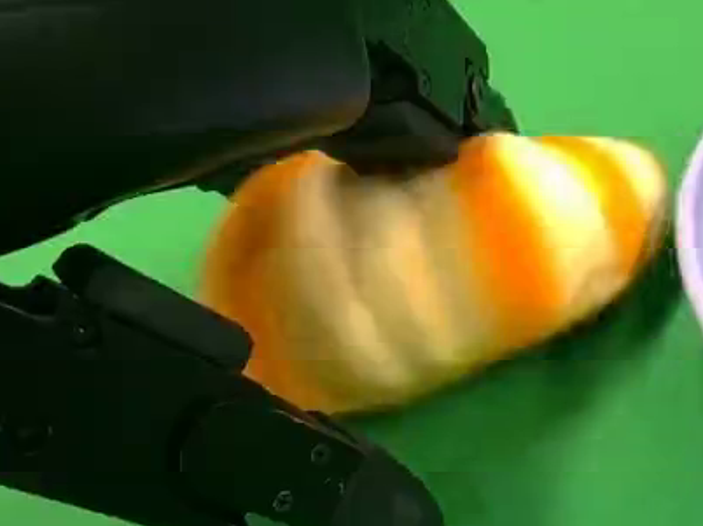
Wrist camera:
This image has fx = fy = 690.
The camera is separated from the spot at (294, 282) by 13.9 cm.
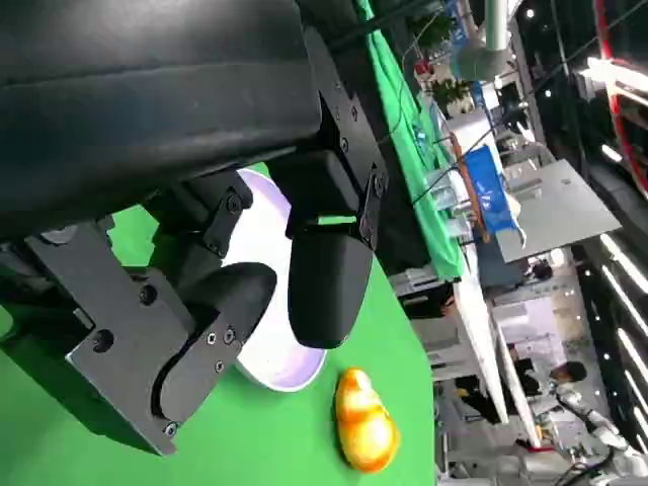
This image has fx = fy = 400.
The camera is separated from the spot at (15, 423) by 17.2 cm.
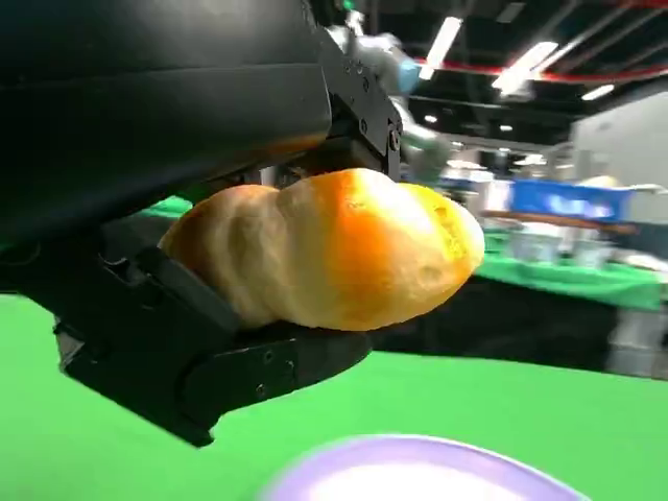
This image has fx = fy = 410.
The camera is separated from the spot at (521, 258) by 80.7 cm.
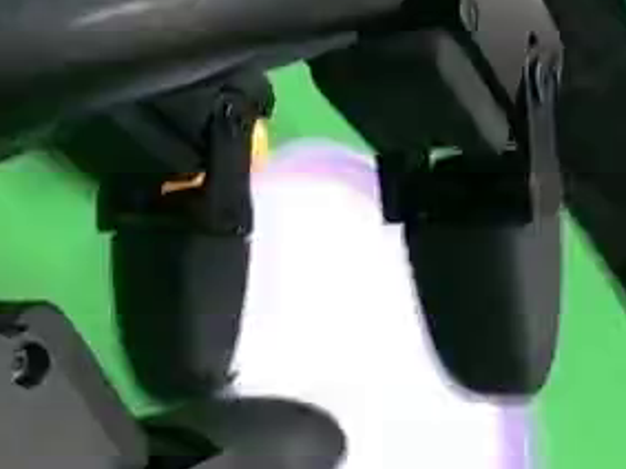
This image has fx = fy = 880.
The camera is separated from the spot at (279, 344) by 31.9 cm.
